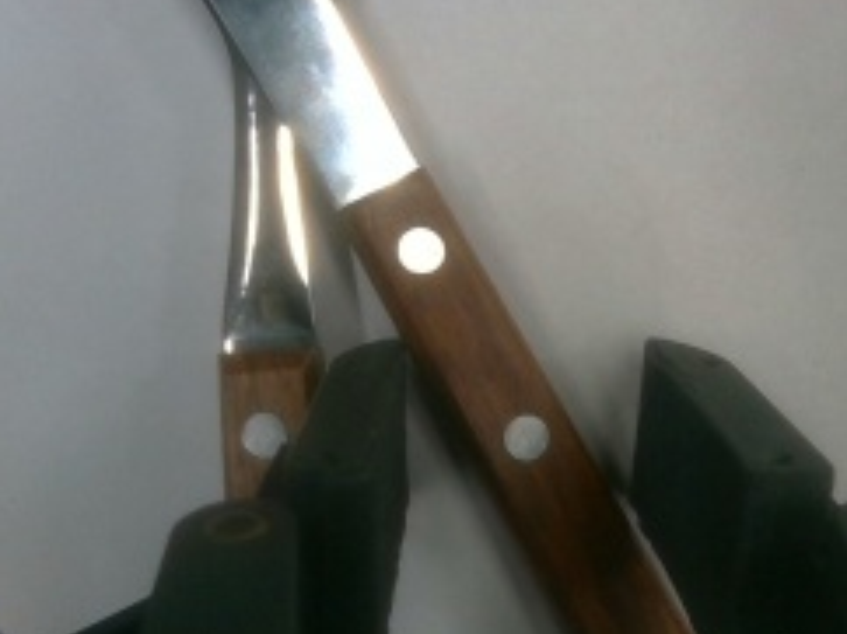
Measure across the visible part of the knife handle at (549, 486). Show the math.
True span ≈ 1.3 cm
Opposite edges: (506, 512), (594, 461)
Span in the image = √((594 - 506)² + (512 - 461)²) = 102 px
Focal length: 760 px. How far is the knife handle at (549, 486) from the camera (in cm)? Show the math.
Distance from the camera = focal length × true span / span in the image = 760 × 1.3 / 102 = 9.7 cm
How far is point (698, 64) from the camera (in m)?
0.106
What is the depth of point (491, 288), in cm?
9.9
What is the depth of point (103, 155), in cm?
10.8
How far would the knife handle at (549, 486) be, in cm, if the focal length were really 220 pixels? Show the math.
Distance from the camera = focal length × true span / span in the image = 220 × 1.3 / 102 = 2.8 cm
